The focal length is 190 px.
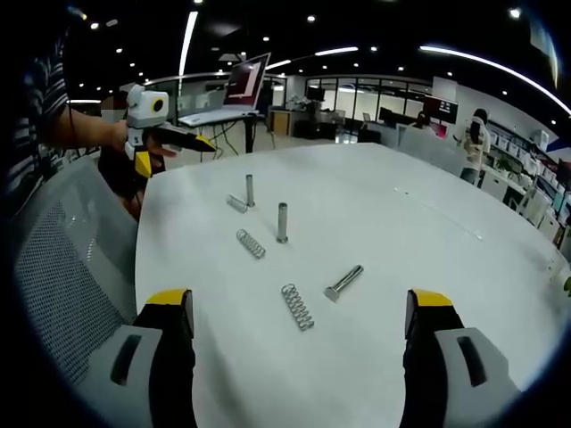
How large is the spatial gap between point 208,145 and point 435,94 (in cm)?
533.4

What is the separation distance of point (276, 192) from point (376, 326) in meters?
0.32

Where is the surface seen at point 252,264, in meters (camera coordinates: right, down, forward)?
(-0.051, 0.065, 0.225)

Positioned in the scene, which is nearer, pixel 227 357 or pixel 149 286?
pixel 227 357

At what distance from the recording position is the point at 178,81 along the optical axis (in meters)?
3.67

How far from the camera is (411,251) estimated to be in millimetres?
249

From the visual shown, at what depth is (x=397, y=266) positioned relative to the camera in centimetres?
22.5

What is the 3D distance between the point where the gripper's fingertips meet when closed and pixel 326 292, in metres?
0.08

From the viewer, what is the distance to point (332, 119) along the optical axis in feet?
16.02

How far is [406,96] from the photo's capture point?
12.288 ft

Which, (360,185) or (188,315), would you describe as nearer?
(188,315)

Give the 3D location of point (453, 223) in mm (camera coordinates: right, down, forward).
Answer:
(376, 27, 325)

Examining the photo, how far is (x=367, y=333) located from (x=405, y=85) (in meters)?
5.82

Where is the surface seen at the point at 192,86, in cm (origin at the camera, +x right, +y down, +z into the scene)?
(-283.6, -353.7, 388.3)

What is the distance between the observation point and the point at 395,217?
33.6 centimetres

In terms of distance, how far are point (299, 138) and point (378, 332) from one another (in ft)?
16.13

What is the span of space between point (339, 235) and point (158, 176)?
558 millimetres

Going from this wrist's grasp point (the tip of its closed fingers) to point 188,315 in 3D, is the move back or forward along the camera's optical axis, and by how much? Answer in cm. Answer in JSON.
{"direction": "back", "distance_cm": 5.8}

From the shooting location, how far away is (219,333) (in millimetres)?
142

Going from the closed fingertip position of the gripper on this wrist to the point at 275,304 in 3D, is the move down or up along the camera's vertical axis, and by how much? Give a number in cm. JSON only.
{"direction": "down", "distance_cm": 3.4}

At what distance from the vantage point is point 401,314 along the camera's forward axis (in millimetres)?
161

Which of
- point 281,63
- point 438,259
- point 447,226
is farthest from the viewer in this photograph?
point 281,63

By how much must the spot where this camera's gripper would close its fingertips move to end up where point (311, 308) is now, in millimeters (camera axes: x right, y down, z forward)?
(15, 37, 50)

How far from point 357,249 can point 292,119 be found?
16.356 ft

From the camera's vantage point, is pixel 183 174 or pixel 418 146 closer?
pixel 183 174

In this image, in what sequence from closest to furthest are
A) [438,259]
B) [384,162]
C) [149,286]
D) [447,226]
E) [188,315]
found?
[188,315], [149,286], [438,259], [447,226], [384,162]

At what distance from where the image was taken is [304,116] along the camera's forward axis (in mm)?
4618
